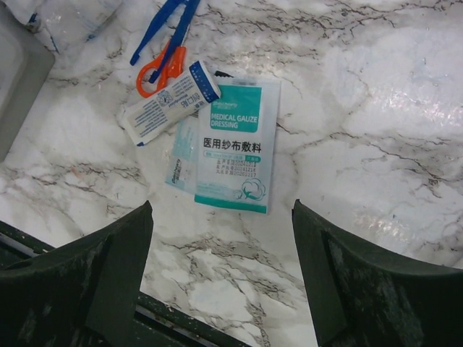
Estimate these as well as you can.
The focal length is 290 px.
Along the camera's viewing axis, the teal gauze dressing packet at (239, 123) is 20.5 centimetres out.
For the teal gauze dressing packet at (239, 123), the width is 5.6 centimetres.
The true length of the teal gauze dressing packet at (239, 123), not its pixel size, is 9.6 centimetres.
